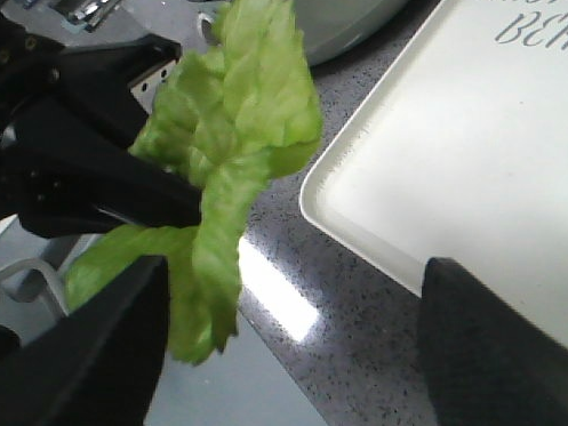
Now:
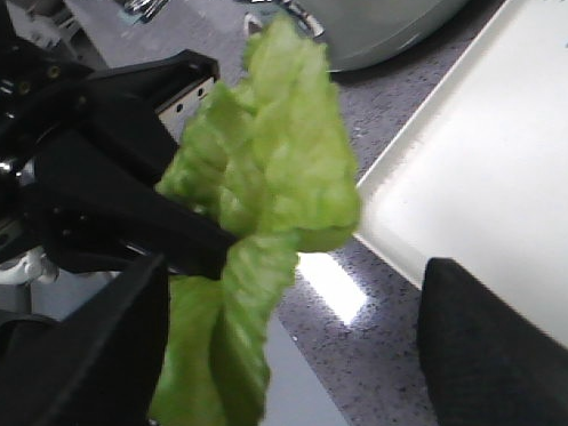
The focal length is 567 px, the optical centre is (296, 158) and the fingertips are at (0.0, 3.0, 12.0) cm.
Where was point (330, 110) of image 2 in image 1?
[296, 53]
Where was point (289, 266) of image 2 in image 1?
[263, 176]
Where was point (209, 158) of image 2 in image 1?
[180, 120]
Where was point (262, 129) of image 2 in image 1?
[233, 82]
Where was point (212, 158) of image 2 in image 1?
[182, 119]
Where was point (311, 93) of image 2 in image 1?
[279, 41]
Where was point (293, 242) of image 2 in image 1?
[265, 157]
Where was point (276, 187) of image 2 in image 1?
[244, 133]
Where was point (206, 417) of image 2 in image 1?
[183, 329]
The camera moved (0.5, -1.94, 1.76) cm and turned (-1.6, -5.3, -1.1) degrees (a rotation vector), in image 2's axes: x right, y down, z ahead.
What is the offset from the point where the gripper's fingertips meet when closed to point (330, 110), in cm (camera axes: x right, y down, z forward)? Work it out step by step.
Match in image 1: (296, 53)
Lens distortion: small
With the camera's turn undone = (296, 53) rotated by (1.6, 5.3, 1.1) degrees = (351, 37)
Shift in y = 37 - 110 = -73 px
Pixels from centre = 37 - 158 = -121 px
Depth = (focal length * move down - pixels from centre * move ahead) / shift = (567 * (-1.94) - (-121) * 1.76) / (-73) = (-1099.98 - (-212.96)) / (-73) = -887.02 / (-73) = 12.2 cm
Right of the camera = (x - centre x) * depth / focal length = (330 - 296) * 12.2 / 567 = 0.7 cm
Down from the camera = (y - centre y) * depth / focal length = (110 - 158) * 12.2 / 567 = -1.0 cm
From the fingertips = (right, down, depth) - fingertips = (0.7, -1.0, 12.2) - (0.0, 3.0, 12.0) = (0.7, -4.0, 0.2) cm
Between the fingers? no
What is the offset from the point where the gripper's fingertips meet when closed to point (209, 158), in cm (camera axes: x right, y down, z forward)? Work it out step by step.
Match in image 1: (180, 120)
Lens distortion: small
With the camera's turn undone = (180, 120) rotated by (1.6, 5.3, 1.1) degrees = (234, 103)
Shift in y = 103 - 158 = -55 px
Pixels from centre = 103 - 158 = -55 px
Depth = (focal length * move down - pixels from centre * move ahead) / shift = (567 * (-1.94) - (-55) * 1.76) / (-55) = (-1099.98 - (-96.8)) / (-55) = -1003.18 / (-55) = 18.2 cm
Right of the camera = (x - centre x) * depth / focal length = (209 - 296) * 18.2 / 567 = -2.8 cm
Down from the camera = (y - centre y) * depth / focal length = (158 - 158) * 18.2 / 567 = 0.0 cm
From the fingertips = (right, down, depth) - fingertips = (-2.8, 0.0, 18.2) - (0.0, 3.0, 12.0) = (-2.8, -3.0, 6.2) cm
Between the fingers? no
